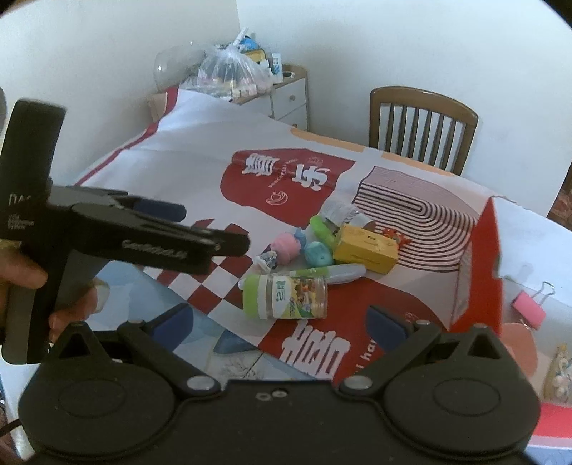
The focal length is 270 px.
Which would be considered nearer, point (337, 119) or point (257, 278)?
point (257, 278)

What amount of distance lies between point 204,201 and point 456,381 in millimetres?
428

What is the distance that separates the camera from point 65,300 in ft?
0.45

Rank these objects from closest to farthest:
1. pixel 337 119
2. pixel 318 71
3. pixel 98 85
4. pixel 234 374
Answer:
pixel 234 374 → pixel 98 85 → pixel 318 71 → pixel 337 119

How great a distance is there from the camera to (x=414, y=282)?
0.28m

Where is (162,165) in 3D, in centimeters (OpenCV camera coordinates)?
(-26.6, -17.8, 53.8)

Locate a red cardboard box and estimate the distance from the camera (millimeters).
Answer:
[479, 285], 195 millimeters

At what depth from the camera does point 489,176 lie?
871 mm

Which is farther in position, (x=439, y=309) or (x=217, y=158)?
(x=217, y=158)

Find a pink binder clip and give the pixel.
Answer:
[528,307]

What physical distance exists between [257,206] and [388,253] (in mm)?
206

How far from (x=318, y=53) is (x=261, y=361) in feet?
3.92

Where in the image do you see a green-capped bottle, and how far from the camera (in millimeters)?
[286,297], 245 millimeters

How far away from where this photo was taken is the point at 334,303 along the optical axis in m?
0.28

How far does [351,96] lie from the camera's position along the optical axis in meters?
1.01

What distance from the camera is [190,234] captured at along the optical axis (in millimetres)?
148

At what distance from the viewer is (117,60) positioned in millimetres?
603

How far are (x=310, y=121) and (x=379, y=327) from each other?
127.7 cm

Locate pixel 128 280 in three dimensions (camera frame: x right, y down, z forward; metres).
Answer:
(-0.212, 0.050, 0.327)

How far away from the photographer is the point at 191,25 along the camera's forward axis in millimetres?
770

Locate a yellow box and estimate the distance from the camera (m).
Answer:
[365,246], 0.277 m
